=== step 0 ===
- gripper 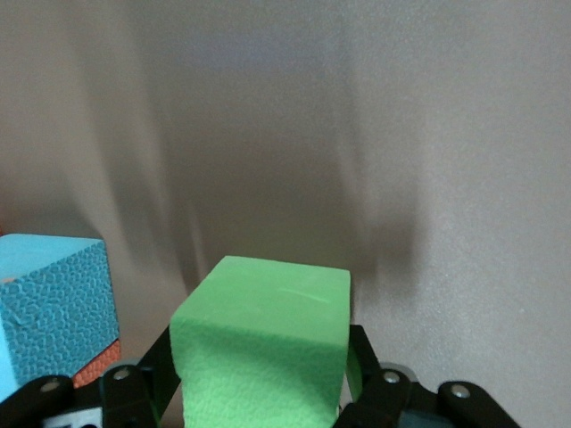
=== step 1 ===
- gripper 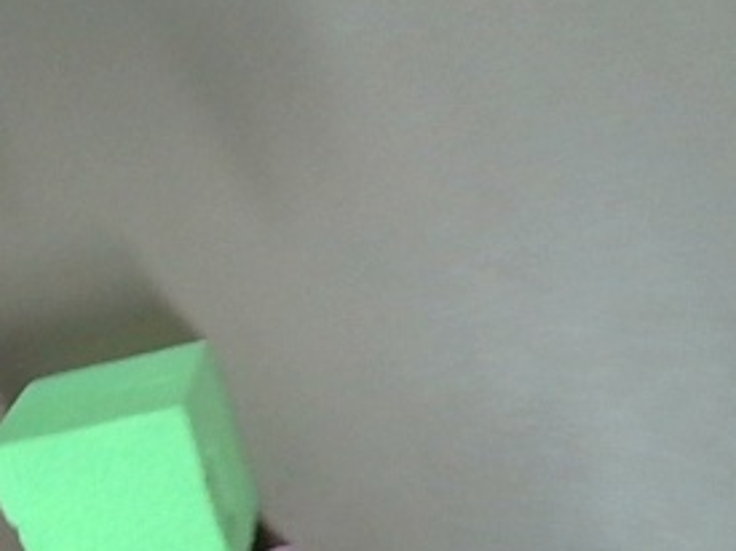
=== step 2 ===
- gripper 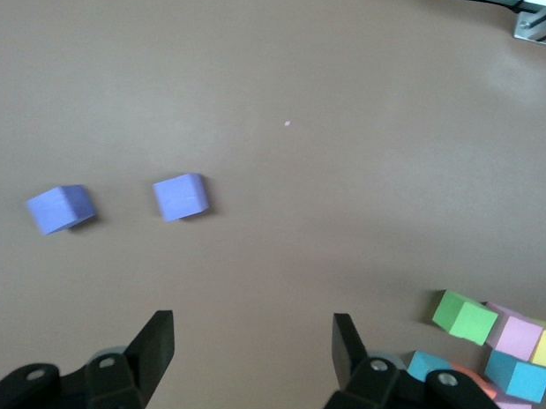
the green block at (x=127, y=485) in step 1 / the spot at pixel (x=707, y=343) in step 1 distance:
0.186 metres
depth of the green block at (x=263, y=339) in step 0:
0.113 metres
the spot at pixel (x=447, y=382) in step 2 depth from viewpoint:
0.098 metres
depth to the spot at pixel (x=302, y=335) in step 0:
0.113 metres
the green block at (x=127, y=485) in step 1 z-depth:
0.274 metres
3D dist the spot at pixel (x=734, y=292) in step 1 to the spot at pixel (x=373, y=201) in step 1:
0.118 metres
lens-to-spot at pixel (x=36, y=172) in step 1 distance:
0.316 metres
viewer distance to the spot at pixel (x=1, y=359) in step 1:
0.330 metres
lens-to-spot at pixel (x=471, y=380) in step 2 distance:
0.101 metres
